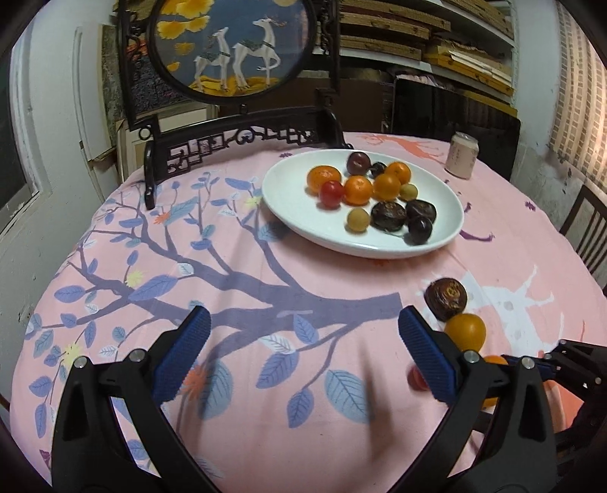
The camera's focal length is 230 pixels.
> So how far away from us is the white plate at (283, 187) in this picture? Use a full sentence.
In this image, the depth of the white plate at (283, 187) is roughly 29.8 centimetres.
> How distant is the white plate at (283, 187) from the red tomato at (332, 192)? Use a full sentence.
The vector from the red tomato at (332, 192) to the white plate at (283, 187) has a length of 7.1 centimetres.
> Not the length, the width: how wide is the red tomato at (332, 192)? Use a full sentence.
The width across the red tomato at (332, 192) works out to 2.7 centimetres.
